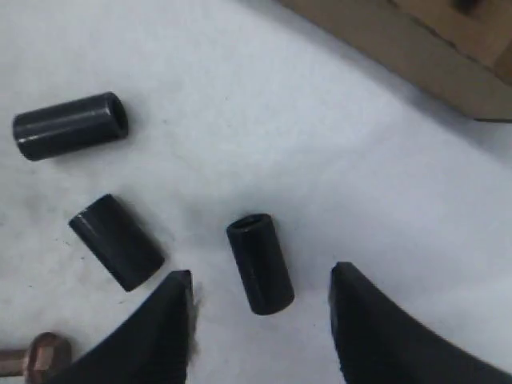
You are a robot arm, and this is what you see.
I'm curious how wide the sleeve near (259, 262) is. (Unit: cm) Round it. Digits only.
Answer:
2
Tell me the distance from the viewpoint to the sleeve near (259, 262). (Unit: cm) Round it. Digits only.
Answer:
14
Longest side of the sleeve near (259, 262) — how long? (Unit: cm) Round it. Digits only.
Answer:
4
